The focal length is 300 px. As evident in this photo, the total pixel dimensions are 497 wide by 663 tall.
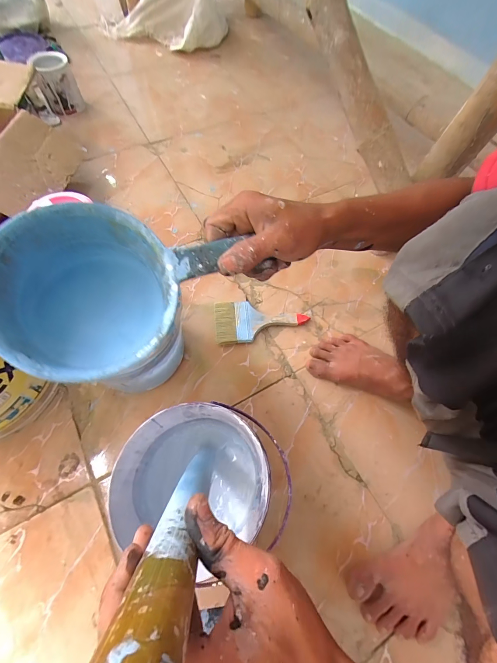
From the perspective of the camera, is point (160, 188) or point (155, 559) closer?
point (155, 559)

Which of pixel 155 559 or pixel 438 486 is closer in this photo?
pixel 155 559

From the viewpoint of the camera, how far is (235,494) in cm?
47.6

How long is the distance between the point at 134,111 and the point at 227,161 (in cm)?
39.6

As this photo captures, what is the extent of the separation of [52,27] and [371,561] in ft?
7.176

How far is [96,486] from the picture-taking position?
0.520 metres

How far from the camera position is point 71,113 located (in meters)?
0.973

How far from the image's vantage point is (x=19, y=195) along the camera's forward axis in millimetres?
649

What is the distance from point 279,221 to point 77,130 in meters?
1.050

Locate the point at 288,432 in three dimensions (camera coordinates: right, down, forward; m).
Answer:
(0.074, 0.186, 0.569)

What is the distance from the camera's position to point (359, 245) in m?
0.350

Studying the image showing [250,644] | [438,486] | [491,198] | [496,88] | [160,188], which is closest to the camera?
[250,644]

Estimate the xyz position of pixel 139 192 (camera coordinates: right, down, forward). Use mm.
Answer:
(-294, -376, 817)

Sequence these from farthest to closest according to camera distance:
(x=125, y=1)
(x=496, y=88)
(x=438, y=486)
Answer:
(x=125, y=1) > (x=438, y=486) > (x=496, y=88)

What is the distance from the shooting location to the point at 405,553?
1.562 ft

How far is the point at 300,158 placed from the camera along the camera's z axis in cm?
89.8

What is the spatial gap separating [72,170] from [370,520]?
97.8 cm

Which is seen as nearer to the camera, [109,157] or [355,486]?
[355,486]

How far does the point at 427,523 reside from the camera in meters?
0.494

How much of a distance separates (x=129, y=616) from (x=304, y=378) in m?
0.516

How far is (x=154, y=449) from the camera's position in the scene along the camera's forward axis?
1.564 feet

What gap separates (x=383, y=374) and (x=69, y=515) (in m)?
0.575

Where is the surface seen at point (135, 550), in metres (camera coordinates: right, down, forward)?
(-0.065, 0.126, 0.181)
